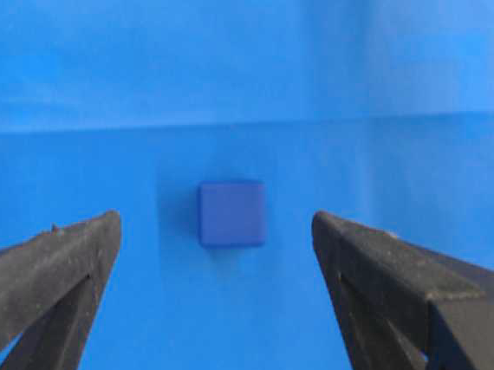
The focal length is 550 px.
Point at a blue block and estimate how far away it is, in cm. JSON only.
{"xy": [231, 214], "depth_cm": 33.5}
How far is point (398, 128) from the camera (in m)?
0.375
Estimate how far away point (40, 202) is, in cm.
37.5
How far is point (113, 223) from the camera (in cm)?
16.1
